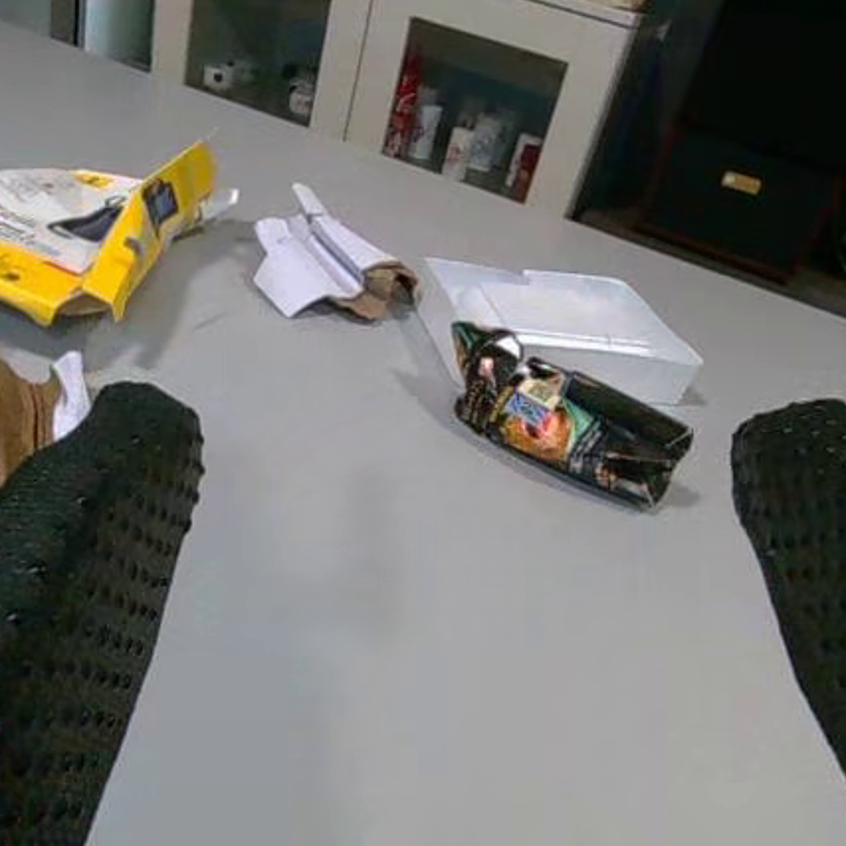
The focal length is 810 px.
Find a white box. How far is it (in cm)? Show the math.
Location: (583, 321)
Endpoints: (421, 318), (689, 347)
Size in the image = √((689 - 421)² + (347 - 318)²) = 270 px
Physical size ≈ 15.5 cm
Depth = focal length × physical size / size in the image = 810 × 15.5 / 270 = 46.5 cm
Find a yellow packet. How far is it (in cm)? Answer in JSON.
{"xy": [54, 242], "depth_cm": 38.5}
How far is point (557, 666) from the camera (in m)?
0.27
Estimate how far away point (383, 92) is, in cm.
116.2
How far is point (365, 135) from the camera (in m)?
1.20
